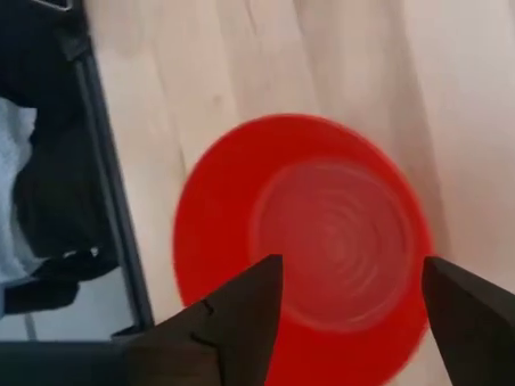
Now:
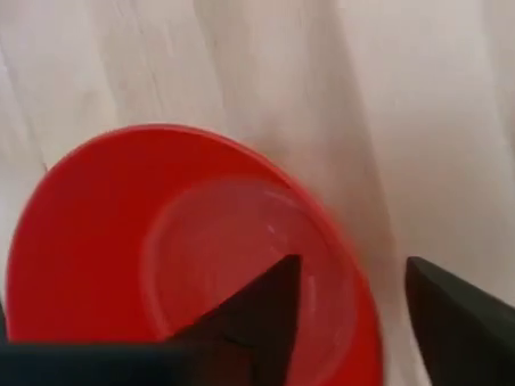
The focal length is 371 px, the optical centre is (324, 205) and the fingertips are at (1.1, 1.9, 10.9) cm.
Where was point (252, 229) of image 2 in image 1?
[336, 196]
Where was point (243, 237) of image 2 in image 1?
[328, 202]
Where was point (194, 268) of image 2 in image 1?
[289, 226]
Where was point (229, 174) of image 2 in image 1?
[322, 154]
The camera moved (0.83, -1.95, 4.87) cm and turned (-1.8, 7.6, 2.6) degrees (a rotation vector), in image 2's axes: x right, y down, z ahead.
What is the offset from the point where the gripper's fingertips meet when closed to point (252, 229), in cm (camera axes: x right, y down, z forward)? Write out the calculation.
In image 1: (336, 196)
Lens distortion: small
Without the rotation = (336, 196) rotated by (1.8, -7.6, -2.6) degrees = (286, 185)
Shift in y = 185 − 229 = -44 px
Pixels from centre = 185 − 205 = -20 px
Depth = (focal length × move down − pixels from centre × move ahead) ÷ shift = (371 × (-1.95) − (-20) × 4.87) ÷ (-44) = (-723.45 − (-97.4)) ÷ (-44) = -626.05 ÷ (-44) = 14.2 cm
Right of the camera = (x − centre x) × depth ÷ focal length = (252 − 324) × 14.2 ÷ 371 = -2.8 cm
Down from the camera = (y − centre y) × depth ÷ focal length = (229 − 205) × 14.2 ÷ 371 = 0.9 cm
From the fingertips = (right, down, depth) − fingertips = (-2.8, 0.9, 14.2) − (1.1, 1.9, 10.9) = (-3.9, -1.0, 3.3) cm
If I closed now, would that point be between the fingertips? no
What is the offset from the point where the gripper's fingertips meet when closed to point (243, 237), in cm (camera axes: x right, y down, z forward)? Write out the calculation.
In image 1: (328, 202)
Lens distortion: small
Without the rotation = (328, 202) rotated by (1.8, -7.6, -2.6) degrees = (278, 191)
Shift in y = 191 − 237 = -46 px
Pixels from centre = 191 − 205 = -14 px
Depth = (focal length × move down − pixels from centre × move ahead) ÷ shift = (371 × (-1.95) − (-14) × 4.87) ÷ (-46) = (-723.45 − (-68.18)) ÷ (-46) = -655.27 ÷ (-46) = 14.2 cm
Right of the camera = (x − centre x) × depth ÷ focal length = (243 − 324) × 14.2 ÷ 371 = -3.1 cm
Down from the camera = (y − centre y) × depth ÷ focal length = (237 − 205) × 14.2 ÷ 371 = 1.2 cm
From the fingertips = (right, down, depth) − fingertips = (-3.1, 1.2, 14.2) − (1.1, 1.9, 10.9) = (-4.2, -0.7, 3.3) cm
If I closed now, would that point be between the fingertips? no
